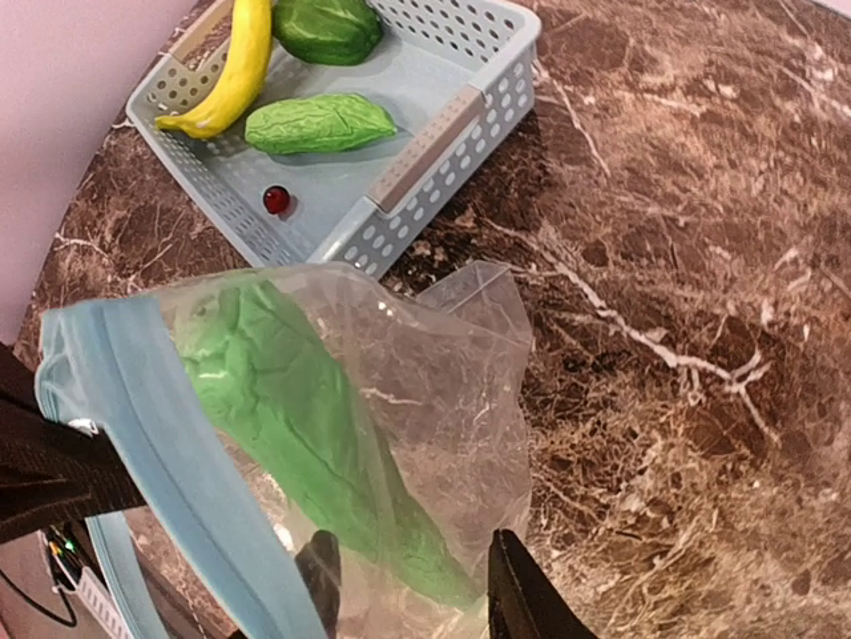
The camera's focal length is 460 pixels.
Tell me whether the basket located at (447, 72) is above or below the gripper axis in the wrist view, and how far. Answer in centimetres. Use signs: + is down.
-12.3

How far should the fingers shift up or down, in the wrist frame, to be in line with the banana in centimetres? Count down as positive.
-12.0

What's the lateral misalignment of the banana relative to the jaws in centimetres? Use signs: + is right.
-14.3

What's the approach distance from the fingertips to the banana in centimetres?
30.2

what's the side-to-side gap from the fingers to the basket
Answer in centimetres. Count right as positive.
2.4

Tell me how much farther the gripper must advance to line up with the basket. Answer in centimetres.
30.2

